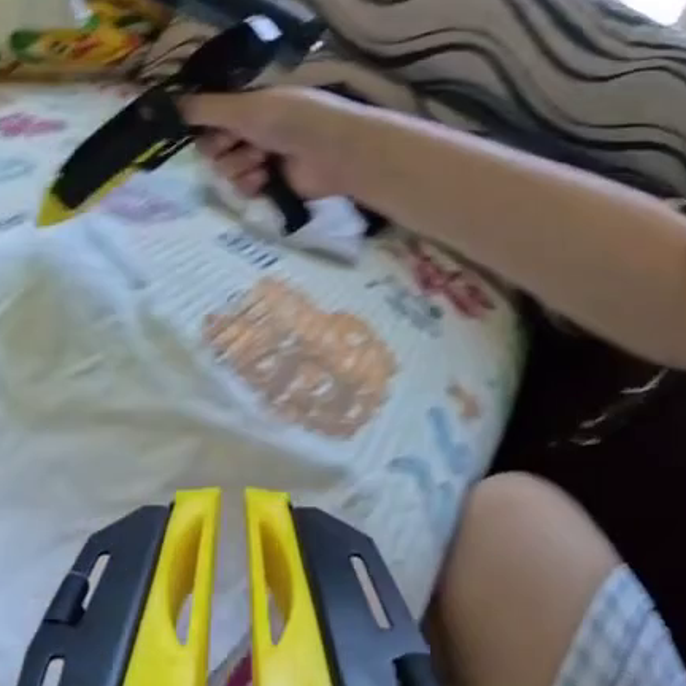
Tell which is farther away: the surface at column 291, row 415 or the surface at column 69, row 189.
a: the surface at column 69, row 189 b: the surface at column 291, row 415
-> b
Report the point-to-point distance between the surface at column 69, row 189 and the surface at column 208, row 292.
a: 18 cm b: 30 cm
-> a
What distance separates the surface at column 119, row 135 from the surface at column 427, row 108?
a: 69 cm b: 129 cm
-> a
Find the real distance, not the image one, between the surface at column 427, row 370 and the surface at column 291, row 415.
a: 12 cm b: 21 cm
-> b
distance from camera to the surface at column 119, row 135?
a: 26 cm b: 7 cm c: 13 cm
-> a
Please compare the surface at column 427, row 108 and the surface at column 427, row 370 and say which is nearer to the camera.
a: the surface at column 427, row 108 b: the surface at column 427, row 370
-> b
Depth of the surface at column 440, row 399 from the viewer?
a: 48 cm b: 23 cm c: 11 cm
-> a
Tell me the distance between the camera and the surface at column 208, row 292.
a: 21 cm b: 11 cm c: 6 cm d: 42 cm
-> d
